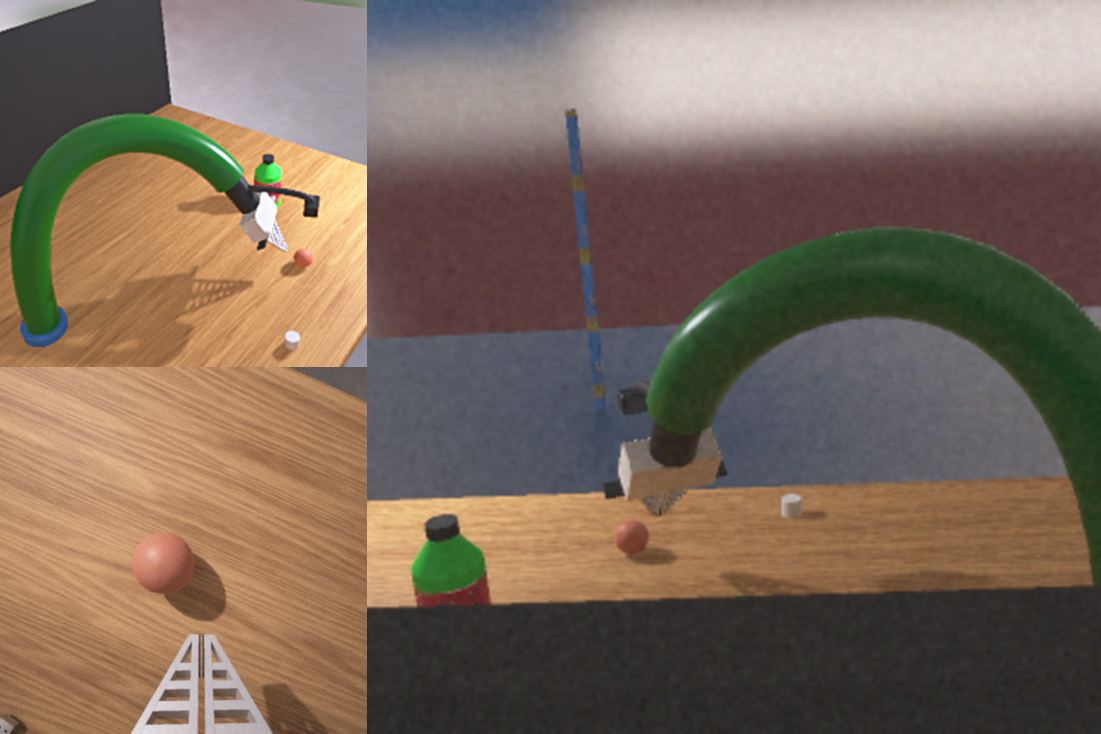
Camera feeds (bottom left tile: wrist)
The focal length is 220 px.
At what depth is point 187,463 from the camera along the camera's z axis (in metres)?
0.167

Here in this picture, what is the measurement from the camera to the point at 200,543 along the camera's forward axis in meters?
0.166

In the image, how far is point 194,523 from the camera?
167mm

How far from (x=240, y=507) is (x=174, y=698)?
5.96 inches

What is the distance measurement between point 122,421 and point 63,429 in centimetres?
4.4

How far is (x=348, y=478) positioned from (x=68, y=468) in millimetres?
209

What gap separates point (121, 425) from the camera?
6.76 inches

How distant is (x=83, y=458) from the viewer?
17.4 cm

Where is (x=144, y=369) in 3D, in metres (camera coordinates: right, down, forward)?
(-0.029, -0.135, 0.170)

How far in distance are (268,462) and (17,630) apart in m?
0.224

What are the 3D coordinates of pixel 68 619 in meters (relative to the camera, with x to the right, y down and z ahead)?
(-0.084, 0.051, 0.175)

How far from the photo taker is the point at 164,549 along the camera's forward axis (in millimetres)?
131

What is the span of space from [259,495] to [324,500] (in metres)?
0.049

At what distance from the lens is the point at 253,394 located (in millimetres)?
163

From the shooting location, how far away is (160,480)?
169mm

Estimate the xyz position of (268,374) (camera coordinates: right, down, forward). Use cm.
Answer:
(6.5, -13.3, 16.2)

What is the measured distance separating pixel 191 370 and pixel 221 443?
5.9 cm

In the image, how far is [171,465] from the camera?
0.168 metres
